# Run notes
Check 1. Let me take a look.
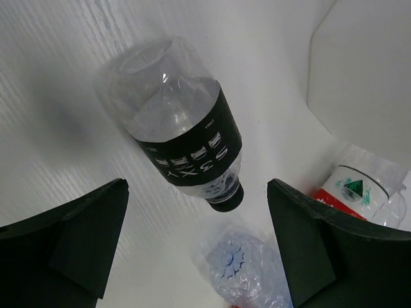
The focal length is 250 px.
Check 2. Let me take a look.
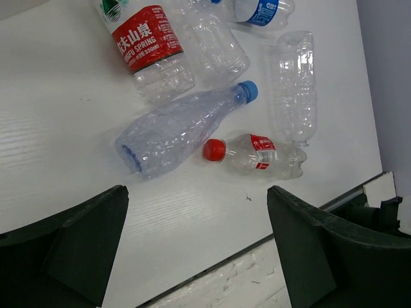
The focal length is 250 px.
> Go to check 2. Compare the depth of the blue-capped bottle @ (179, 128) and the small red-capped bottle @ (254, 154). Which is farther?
the small red-capped bottle
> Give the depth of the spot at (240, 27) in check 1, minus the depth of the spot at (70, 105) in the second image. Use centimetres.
-6.5 cm
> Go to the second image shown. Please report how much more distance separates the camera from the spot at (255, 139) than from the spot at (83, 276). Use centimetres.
26.8 cm
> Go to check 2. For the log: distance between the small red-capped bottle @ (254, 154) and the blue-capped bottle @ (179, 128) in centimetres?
11.7 cm
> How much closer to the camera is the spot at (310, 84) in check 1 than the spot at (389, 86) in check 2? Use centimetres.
46.7 cm
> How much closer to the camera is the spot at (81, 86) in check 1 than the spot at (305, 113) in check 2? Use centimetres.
27.5 cm
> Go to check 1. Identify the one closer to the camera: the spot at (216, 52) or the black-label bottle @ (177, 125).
the black-label bottle @ (177, 125)
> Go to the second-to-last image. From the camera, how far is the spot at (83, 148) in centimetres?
17.0 cm
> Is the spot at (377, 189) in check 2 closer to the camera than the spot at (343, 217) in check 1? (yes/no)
no
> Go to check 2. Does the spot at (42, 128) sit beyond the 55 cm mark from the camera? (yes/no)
no
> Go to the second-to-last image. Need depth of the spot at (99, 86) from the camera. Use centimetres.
16.2 cm
